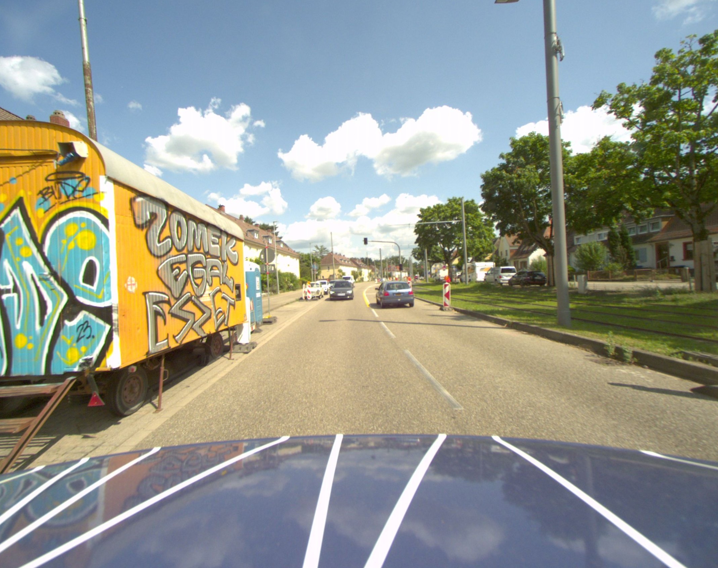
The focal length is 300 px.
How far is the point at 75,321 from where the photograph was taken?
263 cm

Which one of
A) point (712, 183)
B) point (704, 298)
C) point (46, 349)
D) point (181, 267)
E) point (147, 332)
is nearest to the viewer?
point (46, 349)

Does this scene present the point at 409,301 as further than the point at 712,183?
No

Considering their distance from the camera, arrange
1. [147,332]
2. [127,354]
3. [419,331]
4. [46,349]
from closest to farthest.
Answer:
[46,349]
[127,354]
[147,332]
[419,331]

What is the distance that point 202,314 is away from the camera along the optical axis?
461cm

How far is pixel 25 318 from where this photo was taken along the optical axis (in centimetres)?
257

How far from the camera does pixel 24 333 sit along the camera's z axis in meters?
2.60

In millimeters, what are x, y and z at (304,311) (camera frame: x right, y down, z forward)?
(-3043, 1484, 16524)

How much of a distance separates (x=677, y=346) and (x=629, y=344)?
2.68 feet

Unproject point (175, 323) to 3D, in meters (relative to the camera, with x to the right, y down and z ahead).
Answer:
(-2.43, 0.52, 3.87)

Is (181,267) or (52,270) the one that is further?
(181,267)

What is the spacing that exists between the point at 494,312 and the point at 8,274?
45.5ft

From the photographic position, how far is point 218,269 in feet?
17.6

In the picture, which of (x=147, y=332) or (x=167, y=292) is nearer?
(x=147, y=332)

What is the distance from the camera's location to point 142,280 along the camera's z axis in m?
3.25

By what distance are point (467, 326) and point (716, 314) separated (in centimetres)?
755

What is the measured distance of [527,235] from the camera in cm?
2507

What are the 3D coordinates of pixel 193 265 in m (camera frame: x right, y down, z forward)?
(-2.51, -0.28, 4.45)

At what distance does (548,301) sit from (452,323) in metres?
9.07

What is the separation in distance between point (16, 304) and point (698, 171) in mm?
24013

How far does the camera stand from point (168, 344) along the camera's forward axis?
3.71m

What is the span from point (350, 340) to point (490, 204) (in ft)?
64.3

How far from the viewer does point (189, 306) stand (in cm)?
422
